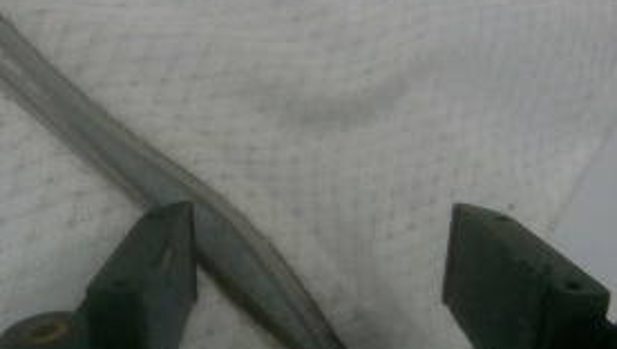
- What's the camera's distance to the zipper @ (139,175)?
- 10.1 cm, roughly.
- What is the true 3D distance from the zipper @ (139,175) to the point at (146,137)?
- They're about 0.9 cm apart.
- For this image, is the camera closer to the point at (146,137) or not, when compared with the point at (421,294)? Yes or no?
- Yes.
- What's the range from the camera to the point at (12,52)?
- The depth is 11.5 cm.
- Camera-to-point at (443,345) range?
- 12.8 cm.
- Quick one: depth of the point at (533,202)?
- It's 17.0 cm away.
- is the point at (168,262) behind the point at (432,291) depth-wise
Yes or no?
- No.
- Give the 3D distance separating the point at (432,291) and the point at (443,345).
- Best guess: 1.4 cm.
